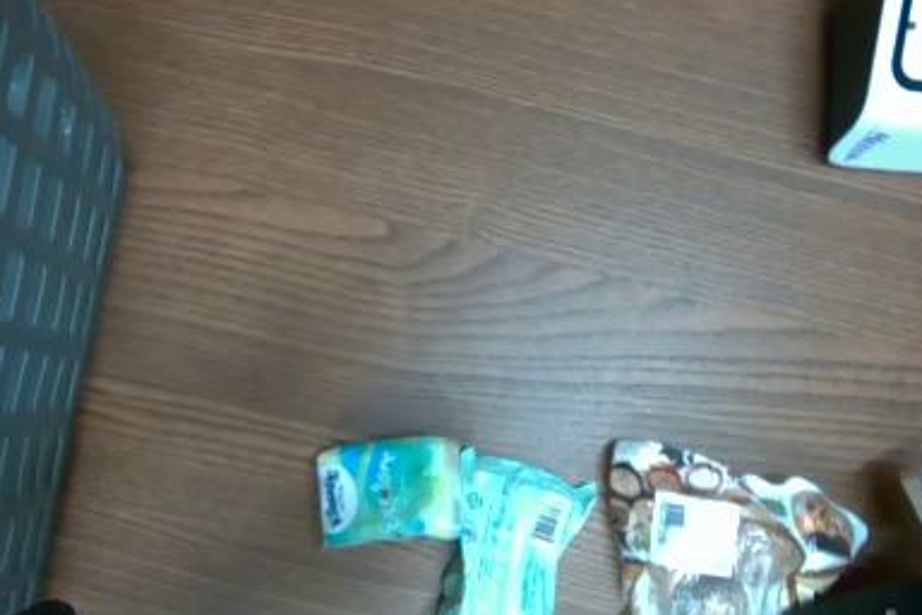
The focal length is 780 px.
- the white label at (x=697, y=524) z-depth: 44.8cm
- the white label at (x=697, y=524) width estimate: 4.6cm
